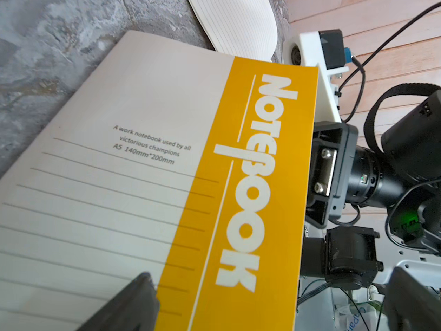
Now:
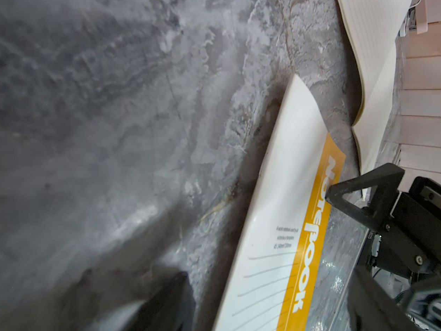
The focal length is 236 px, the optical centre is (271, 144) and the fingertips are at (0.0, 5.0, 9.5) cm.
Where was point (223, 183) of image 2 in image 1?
[34, 71]
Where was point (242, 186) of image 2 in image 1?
[63, 88]
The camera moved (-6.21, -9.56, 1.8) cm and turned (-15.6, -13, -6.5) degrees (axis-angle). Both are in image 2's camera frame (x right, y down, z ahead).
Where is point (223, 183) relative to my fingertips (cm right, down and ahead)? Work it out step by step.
Match in image 1: (34, 71)
Lens distortion: small
Without the rotation = (34, 71) rotated by (15.6, 13, 6.5) degrees = (113, -10)
Disparity in y = -10 - 183 = -193 px
Pixels from centre = -10 - 144 = -154 px
Depth = (focal length * move down - pixels from centre * move ahead) / disparity = (236 * (-9.56) - (-154) * 1.8) / (-193) = (-2256.16 - (-277.2)) / (-193) = -1978.96 / (-193) = 10.3 cm
Right of the camera = (x - centre x) * depth / focal length = (223 - 271) * 10.3 / 236 = -2.1 cm
Down from the camera = (y - centre y) * depth / focal length = (183 - 144) * 10.3 / 236 = 1.7 cm
From the fingertips = (right, down, depth) - fingertips = (-2.1, 1.7, 10.3) - (0.0, 5.0, 9.5) = (-2.1, -3.3, 0.8) cm
Between the fingers? no
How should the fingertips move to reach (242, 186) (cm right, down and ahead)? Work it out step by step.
Match in image 1: (63, 88)
Lens distortion: small
Without the rotation = (63, 88) rotated by (15.6, 13, 6.5) degrees = (137, 8)
Disparity in y = 8 - 186 = -178 px
Pixels from centre = 8 - 144 = -136 px
Depth = (focal length * move down - pixels from centre * move ahead) / disparity = (236 * (-9.56) - (-136) * 1.8) / (-178) = (-2256.16 - (-244.8)) / (-178) = -2011.36 / (-178) = 11.3 cm
Right of the camera = (x - centre x) * depth / focal length = (242 - 271) * 11.3 / 236 = -1.4 cm
Down from the camera = (y - centre y) * depth / focal length = (186 - 144) * 11.3 / 236 = 2.0 cm
From the fingertips = (right, down, depth) - fingertips = (-1.4, 2.0, 11.3) - (0.0, 5.0, 9.5) = (-1.4, -3.0, 1.8) cm
Between the fingers? no
